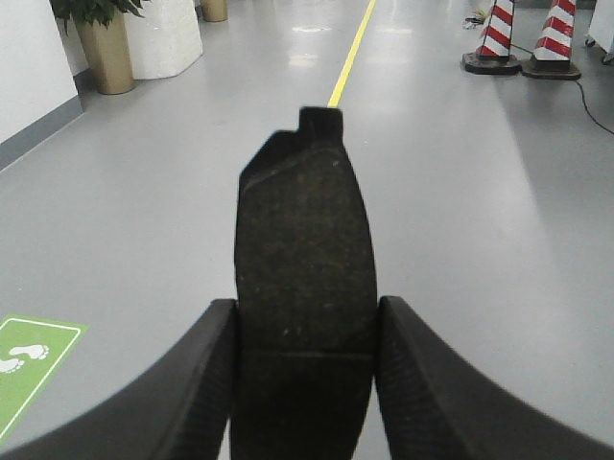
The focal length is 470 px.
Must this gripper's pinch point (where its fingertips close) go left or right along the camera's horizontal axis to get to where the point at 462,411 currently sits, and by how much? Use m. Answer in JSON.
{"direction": "right", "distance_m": 0.024}

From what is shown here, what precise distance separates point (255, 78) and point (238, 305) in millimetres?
3377

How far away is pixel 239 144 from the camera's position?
2.482 metres

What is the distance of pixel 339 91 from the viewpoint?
3088 mm

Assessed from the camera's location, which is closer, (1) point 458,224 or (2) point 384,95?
(1) point 458,224

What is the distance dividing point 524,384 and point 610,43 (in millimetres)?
3140

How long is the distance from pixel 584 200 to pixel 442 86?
4.623ft

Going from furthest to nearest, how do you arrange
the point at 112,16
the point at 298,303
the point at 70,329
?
the point at 112,16 > the point at 70,329 > the point at 298,303

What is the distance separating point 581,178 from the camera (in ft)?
7.038

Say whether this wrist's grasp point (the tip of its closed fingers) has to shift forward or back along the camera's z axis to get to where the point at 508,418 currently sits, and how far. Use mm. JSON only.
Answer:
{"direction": "back", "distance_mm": 52}

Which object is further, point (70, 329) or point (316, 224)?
point (70, 329)

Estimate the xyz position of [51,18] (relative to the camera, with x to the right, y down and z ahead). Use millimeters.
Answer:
(-1353, -1048, 2535)

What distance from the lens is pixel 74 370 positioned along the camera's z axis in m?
1.327

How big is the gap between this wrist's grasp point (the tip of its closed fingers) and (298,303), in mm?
8

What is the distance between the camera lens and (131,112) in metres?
2.883

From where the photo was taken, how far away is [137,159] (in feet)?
7.808

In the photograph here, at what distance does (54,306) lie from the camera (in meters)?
1.542

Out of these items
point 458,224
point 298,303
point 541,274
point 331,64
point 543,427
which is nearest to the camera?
point 543,427

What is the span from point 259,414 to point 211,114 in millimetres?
2819

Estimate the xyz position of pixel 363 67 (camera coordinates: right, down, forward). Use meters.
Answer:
(0.420, -1.091, 3.499)

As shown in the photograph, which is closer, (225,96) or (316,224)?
(316,224)

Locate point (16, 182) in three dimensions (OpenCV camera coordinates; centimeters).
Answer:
(-134.7, -15.2, 222.5)

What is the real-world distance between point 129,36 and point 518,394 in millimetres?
3020

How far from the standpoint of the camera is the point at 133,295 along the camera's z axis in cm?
156.8

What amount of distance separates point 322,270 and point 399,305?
2.3cm

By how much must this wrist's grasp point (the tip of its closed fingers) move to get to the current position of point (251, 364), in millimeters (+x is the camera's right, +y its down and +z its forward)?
(-14, 9, 4)

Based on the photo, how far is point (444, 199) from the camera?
6.657ft
